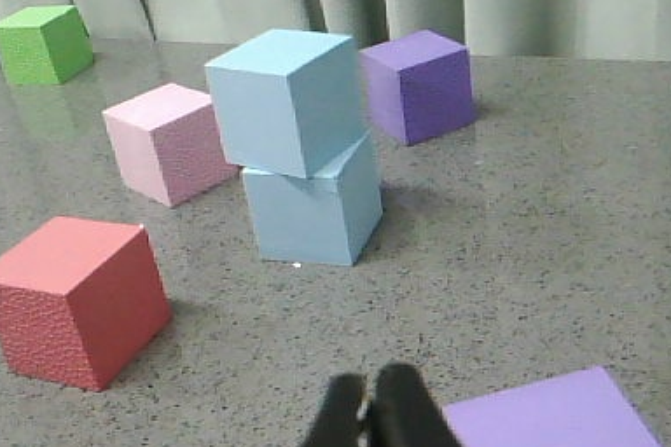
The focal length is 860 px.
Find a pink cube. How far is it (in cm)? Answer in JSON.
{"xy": [165, 137], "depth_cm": 57.1}
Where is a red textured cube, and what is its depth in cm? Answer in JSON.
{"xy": [76, 299], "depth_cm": 40.8}
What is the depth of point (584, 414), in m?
0.29
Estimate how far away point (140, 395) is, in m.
0.42
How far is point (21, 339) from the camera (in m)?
0.43
